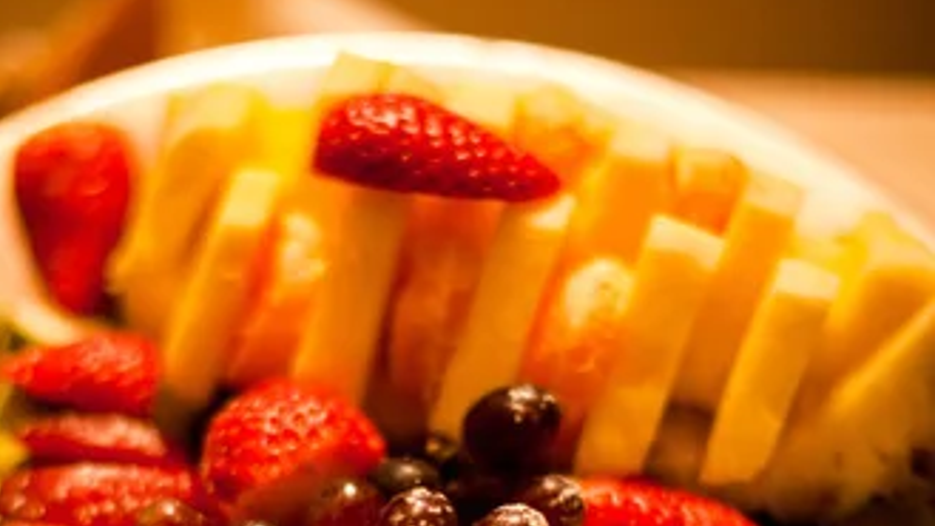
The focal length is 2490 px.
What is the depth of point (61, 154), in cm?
52.0
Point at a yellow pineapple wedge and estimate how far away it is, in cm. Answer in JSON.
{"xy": [649, 348], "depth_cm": 45.9}
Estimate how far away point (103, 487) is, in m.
0.450
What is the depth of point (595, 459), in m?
0.465
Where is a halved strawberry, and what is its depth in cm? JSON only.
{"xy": [424, 152], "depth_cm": 45.3}
